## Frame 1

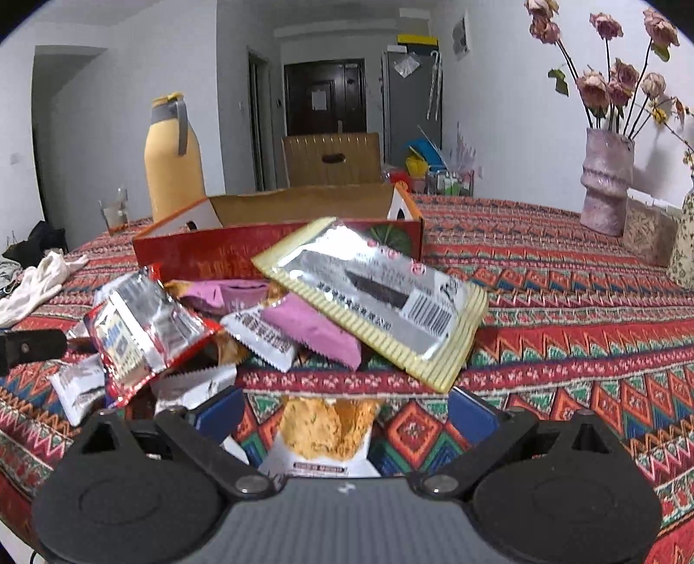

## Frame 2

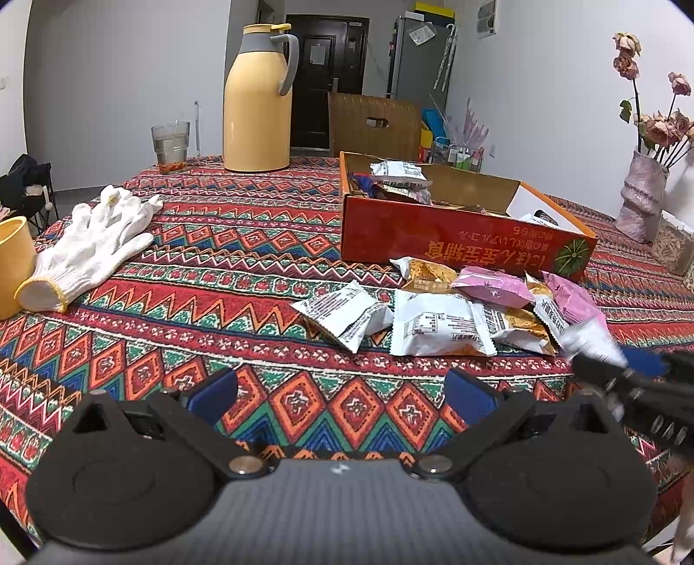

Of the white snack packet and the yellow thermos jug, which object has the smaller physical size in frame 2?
The white snack packet
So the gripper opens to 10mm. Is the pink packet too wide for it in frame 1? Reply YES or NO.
YES
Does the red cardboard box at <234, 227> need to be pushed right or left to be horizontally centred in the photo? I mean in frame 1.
Right
